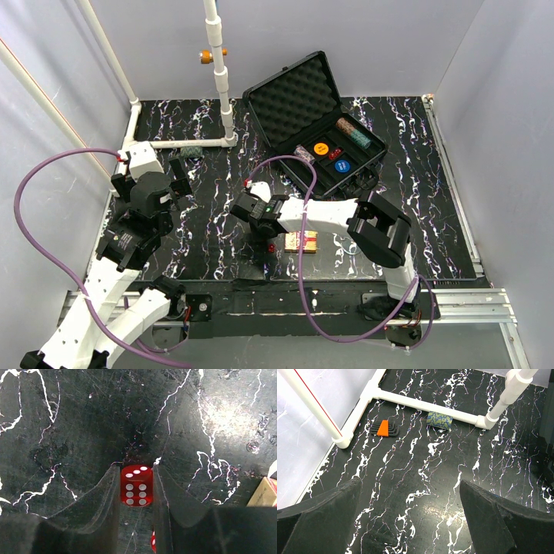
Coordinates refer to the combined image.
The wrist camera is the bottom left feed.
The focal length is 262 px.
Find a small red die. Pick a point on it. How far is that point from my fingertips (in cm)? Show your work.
Where the fingertips would meet: at (137, 470), depth ≈ 14.9 cm
Small red die: at (137, 484), depth ≈ 14.7 cm
Forward = object depth - fingertip depth = 14.7 - 14.9 = -0.2 cm
Right of the fingertips ≈ -0.1 cm
Down from the fingertips ≈ 0.7 cm
Total distance = sqrt(forward^2 + right^2 + down^2) = sqrt((-0.2)^2 + (-0.1)^2 + 0.7^2) = 0.7 cm
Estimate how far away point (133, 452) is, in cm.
14.9
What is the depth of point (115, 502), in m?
0.100
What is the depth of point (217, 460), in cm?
14.8
